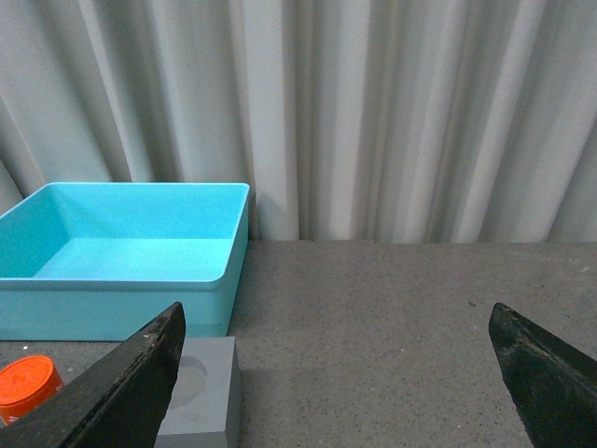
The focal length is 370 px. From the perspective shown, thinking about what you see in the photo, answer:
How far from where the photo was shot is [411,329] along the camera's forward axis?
45.0 centimetres

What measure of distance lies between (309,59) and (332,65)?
0.035m

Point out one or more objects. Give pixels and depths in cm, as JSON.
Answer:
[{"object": "round-recess cube", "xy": [201, 401], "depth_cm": 28.1}]

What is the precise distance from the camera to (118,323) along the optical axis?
1.340 ft

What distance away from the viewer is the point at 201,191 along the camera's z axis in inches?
22.64

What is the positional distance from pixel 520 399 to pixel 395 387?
32.1 centimetres

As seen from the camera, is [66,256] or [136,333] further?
[66,256]

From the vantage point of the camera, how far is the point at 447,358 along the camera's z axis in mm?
412

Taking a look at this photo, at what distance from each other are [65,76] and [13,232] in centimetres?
22.5

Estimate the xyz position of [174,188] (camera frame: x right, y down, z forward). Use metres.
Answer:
(-0.192, -0.062, 0.572)

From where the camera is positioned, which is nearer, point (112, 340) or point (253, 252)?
point (112, 340)

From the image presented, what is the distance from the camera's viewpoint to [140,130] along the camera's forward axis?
1.801 feet

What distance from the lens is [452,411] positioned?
0.357m

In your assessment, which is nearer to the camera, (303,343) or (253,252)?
(303,343)

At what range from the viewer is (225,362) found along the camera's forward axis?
311 millimetres

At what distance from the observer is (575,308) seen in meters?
0.483

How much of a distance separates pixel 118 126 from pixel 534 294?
0.635 metres

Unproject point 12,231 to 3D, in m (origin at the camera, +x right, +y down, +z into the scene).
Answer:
(-0.389, 0.003, 0.499)
